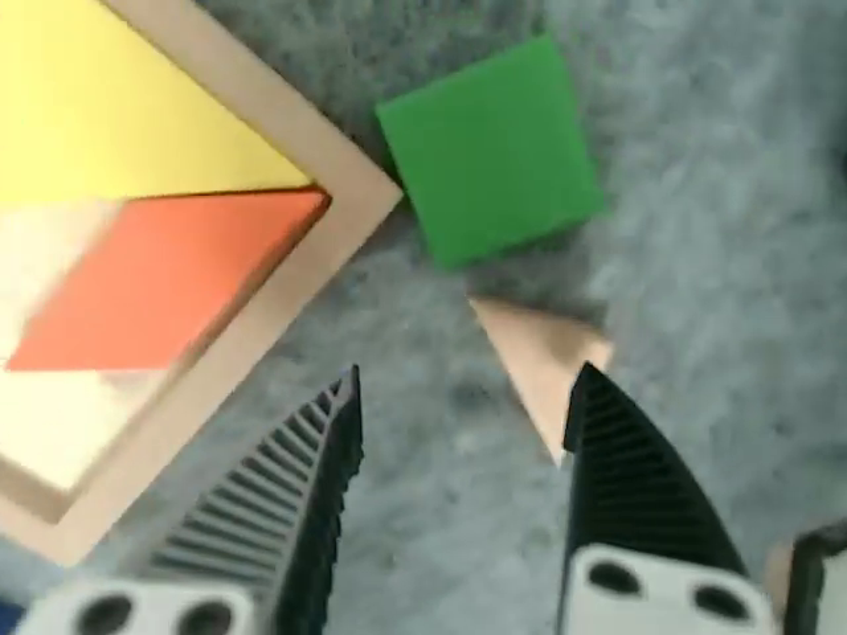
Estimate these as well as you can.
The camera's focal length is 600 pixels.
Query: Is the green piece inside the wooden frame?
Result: No, it's outside.
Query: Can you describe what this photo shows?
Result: A gripper with two dark ridged fingers is over a mottled grey-green surface. On the left is part of a wooden frame with flat yellow and orange shapes inside it. Outside the frame lie a green square and a small light tan triangle.
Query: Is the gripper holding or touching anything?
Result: It isn't clearly holding anything; one finger is over or against a tan triangle.
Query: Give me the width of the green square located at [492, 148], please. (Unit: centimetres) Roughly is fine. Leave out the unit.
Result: 3
